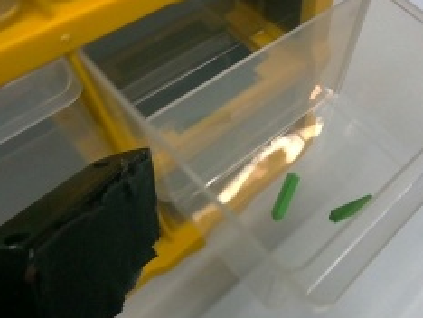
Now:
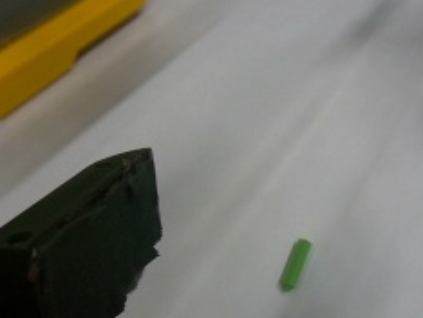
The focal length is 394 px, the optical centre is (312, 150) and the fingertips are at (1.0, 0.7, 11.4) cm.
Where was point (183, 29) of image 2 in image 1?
[328, 175]
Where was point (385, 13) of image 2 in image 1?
out of view
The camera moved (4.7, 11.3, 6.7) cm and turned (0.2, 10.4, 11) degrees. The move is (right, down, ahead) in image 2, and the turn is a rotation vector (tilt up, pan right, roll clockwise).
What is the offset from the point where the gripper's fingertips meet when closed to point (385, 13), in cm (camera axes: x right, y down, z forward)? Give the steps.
Same point in image 1: out of view, so can't triangulate
Depth by eye ≈ 31.9 cm
Right of the camera = (x - centre x) · depth / focal length = (385 - 312) · 31.9 / 394 = 5.9 cm
Down from the camera = (y - centre y) · depth / focal length = (13 - 150) · 31.9 / 394 = -11.1 cm
From the fingertips = (right, down, depth) - fingertips = (5.9, -11.1, 31.9) - (1.0, 0.7, 11.4) = (4.9, -11.8, 20.5) cm
Between the fingers? no
